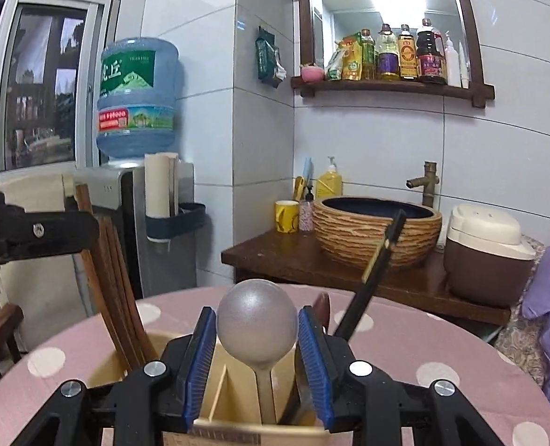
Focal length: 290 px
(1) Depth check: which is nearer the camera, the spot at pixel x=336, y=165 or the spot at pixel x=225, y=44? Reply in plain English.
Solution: Of the spot at pixel x=336, y=165 and the spot at pixel x=225, y=44, the one in front from the camera's view is the spot at pixel x=225, y=44.
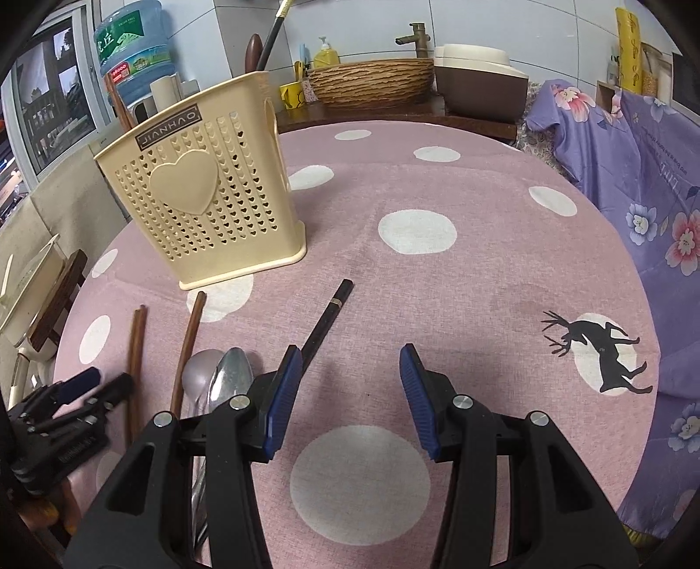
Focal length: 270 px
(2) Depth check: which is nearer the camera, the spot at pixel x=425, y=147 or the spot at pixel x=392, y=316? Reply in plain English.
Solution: Of the spot at pixel x=425, y=147 and the spot at pixel x=392, y=316, the one in front from the camera's view is the spot at pixel x=392, y=316.
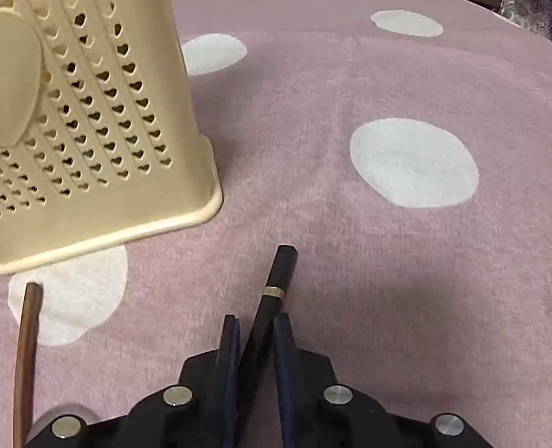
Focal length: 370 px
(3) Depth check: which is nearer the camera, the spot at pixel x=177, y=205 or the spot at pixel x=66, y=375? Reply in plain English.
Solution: Of the spot at pixel x=177, y=205 and the spot at pixel x=66, y=375, the one in front from the camera's view is the spot at pixel x=66, y=375.
